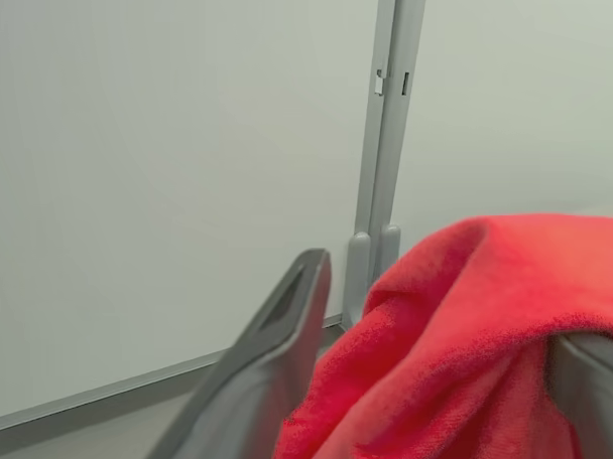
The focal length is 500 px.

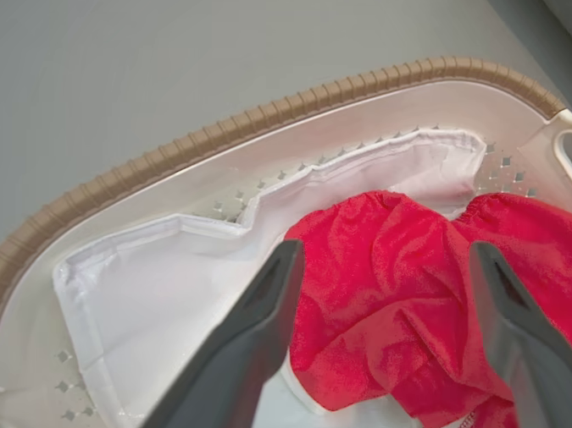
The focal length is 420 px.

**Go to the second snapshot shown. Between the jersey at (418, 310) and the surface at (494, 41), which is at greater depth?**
The surface at (494, 41) lies farther out.

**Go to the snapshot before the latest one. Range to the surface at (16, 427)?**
Maybe 73.0 cm.

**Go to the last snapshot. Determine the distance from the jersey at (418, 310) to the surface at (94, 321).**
~15.3 cm

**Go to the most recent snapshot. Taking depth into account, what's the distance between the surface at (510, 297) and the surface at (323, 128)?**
Around 15.0 cm.

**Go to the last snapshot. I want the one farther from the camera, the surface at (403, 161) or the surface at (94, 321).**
The surface at (403, 161) is deeper.

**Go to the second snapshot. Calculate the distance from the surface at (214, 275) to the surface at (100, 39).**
Best guess: 25.5 cm.

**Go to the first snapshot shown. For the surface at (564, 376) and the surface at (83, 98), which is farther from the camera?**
I'd go with the surface at (83, 98).

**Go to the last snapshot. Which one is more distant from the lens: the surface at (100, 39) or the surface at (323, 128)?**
The surface at (100, 39) is further.

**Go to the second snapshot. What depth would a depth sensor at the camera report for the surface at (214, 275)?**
The camera is 24.9 cm from the surface at (214, 275).

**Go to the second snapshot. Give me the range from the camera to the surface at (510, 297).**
Estimated at 7.9 cm.

